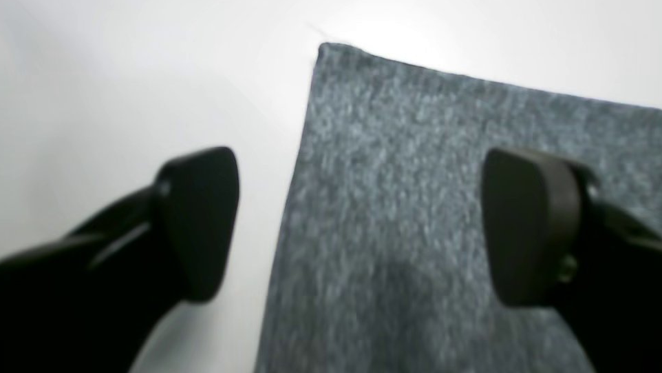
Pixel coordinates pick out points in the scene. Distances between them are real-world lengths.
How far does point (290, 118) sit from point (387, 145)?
0.050 meters

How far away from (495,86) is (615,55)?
2.93 inches

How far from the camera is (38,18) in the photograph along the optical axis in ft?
0.637

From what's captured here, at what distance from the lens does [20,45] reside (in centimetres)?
19.2

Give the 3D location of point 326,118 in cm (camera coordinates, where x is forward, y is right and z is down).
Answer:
(18.8, -0.2, -3.3)

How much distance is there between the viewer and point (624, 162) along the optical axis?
19.1cm

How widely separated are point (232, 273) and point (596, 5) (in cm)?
24.4

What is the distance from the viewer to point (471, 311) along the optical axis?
0.174m

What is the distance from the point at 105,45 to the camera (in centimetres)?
19.2

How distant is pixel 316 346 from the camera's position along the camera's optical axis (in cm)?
16.7

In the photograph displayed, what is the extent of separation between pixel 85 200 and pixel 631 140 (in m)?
0.279

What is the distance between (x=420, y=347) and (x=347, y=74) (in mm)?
138

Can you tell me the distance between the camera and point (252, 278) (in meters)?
0.176

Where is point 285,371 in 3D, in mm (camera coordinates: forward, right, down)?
(164, -20, 81)

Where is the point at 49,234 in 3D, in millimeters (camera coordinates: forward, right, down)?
(177, -125, 21)

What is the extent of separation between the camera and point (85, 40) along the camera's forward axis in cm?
19.2

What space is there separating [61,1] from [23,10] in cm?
1.8

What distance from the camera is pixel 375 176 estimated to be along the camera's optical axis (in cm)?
18.5
